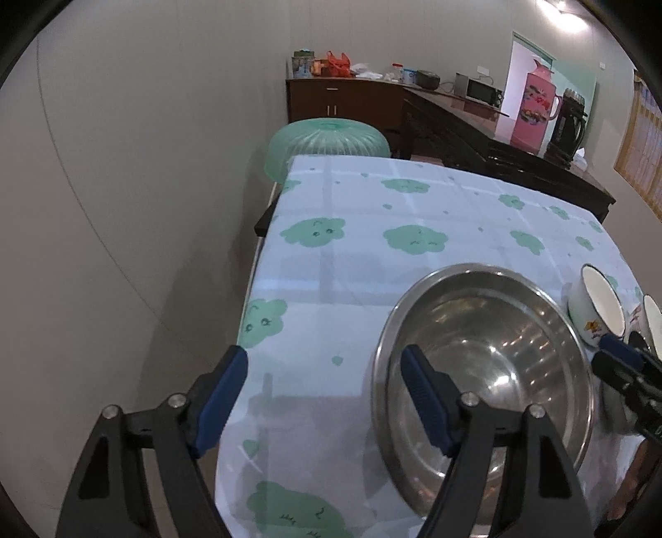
depth at pixel (x=536, y=216) = 31.2 centimeters
distance camera to pixel (x=452, y=92) = 187.9 centimeters
distance from camera to pixel (x=397, y=309) = 13.3 centimeters
real distance pixel (x=400, y=173) to pixel (x=461, y=136) = 57.9 centimeters
measured depth of pixel (x=399, y=78) = 184.7 centimeters
pixel (x=461, y=136) z-depth = 66.4 centimeters
depth reading for pixel (x=430, y=368) = 8.9 centimeters
